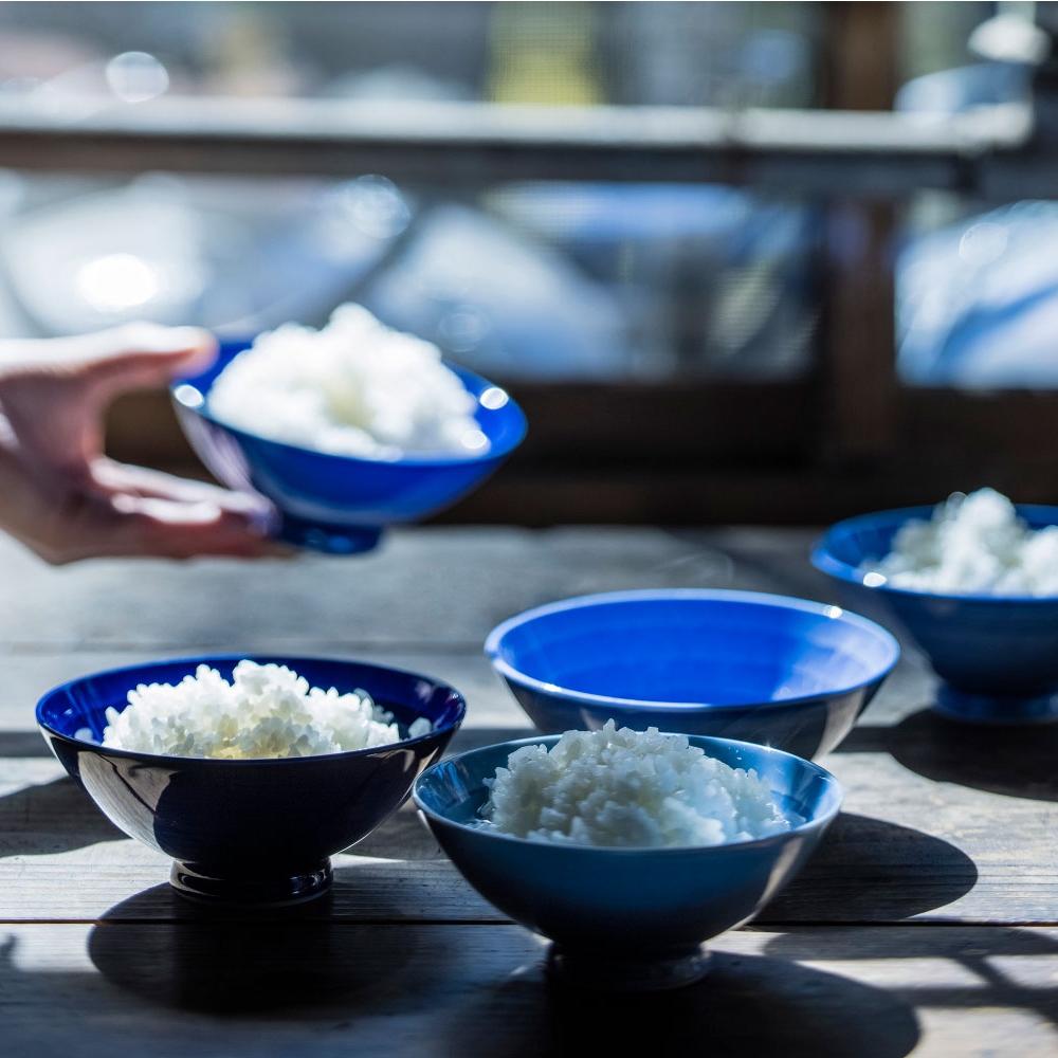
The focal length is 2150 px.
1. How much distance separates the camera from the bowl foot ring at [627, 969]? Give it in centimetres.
approximately 62.5 cm
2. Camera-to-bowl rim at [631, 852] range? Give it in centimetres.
approximately 58.4 cm
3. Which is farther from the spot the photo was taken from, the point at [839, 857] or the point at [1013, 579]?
the point at [1013, 579]
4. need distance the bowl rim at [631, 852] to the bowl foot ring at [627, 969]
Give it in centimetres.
approximately 5.8 cm
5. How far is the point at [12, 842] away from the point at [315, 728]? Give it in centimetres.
approximately 13.5 cm
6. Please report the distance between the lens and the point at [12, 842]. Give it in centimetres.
approximately 75.1 cm
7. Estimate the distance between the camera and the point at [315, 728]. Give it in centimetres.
approximately 69.0 cm
